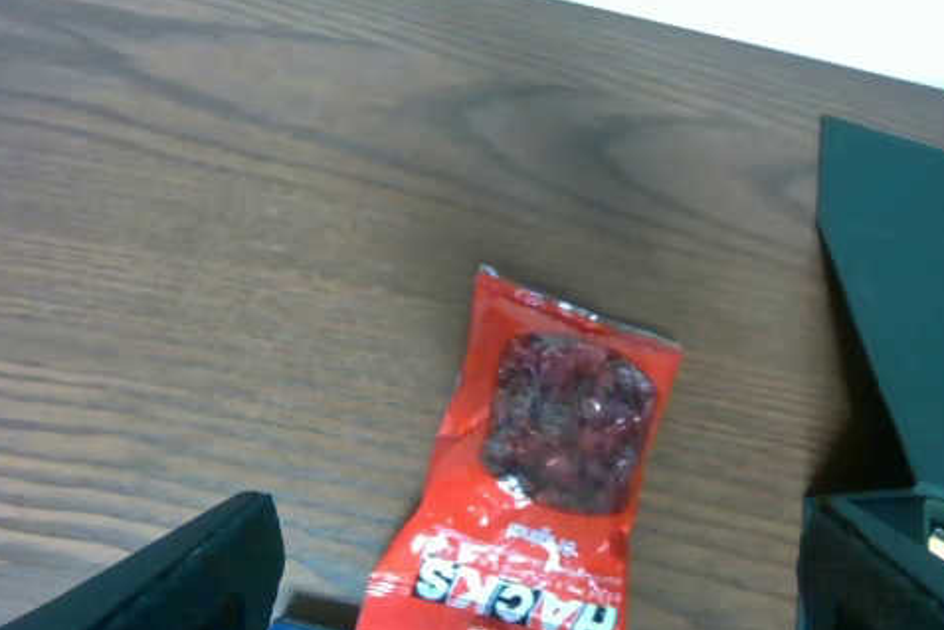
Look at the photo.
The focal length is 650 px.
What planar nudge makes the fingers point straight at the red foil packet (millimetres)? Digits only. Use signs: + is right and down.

[-16, +153]

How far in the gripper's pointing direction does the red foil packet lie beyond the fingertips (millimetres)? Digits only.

120

